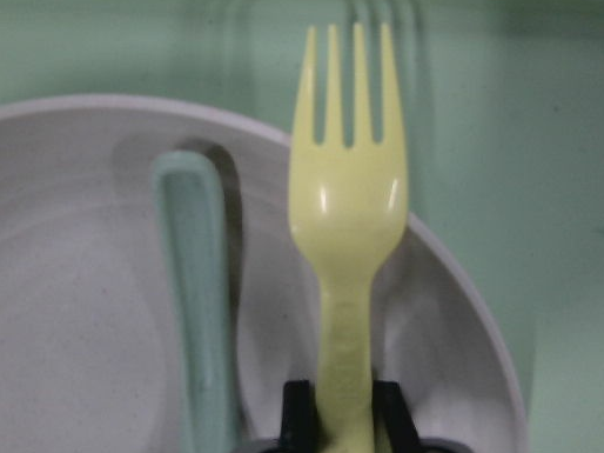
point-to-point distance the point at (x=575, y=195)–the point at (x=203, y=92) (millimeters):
105
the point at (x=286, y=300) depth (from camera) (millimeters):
149
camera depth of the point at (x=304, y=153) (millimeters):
131
